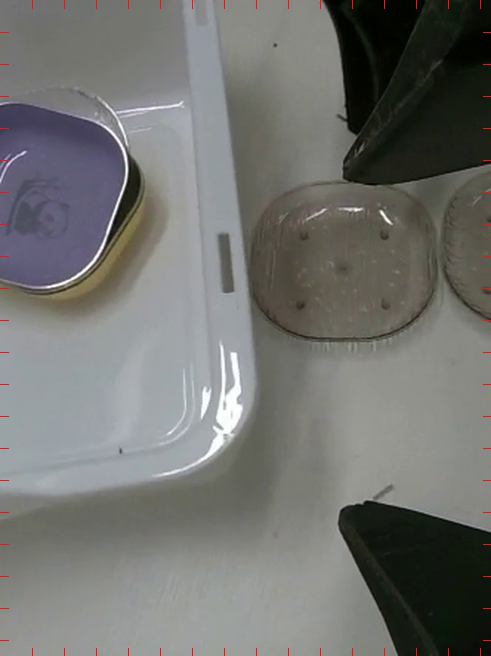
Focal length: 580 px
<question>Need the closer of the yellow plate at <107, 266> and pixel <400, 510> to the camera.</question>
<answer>pixel <400, 510></answer>
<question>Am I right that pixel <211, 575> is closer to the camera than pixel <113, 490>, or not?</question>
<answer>No</answer>
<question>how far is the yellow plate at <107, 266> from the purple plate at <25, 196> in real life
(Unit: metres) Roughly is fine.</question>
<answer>0.09</answer>
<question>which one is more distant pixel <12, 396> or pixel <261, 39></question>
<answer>pixel <261, 39></answer>
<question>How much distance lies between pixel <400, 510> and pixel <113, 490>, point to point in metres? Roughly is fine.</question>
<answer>0.16</answer>
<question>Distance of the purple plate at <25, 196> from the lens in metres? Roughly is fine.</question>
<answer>0.48</answer>
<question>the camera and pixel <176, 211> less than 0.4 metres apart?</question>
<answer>No</answer>
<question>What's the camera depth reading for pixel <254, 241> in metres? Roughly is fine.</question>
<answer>0.48</answer>
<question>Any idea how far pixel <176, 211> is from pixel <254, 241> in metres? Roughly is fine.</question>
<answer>0.08</answer>
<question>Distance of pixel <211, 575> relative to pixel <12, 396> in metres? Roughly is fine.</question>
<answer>0.21</answer>
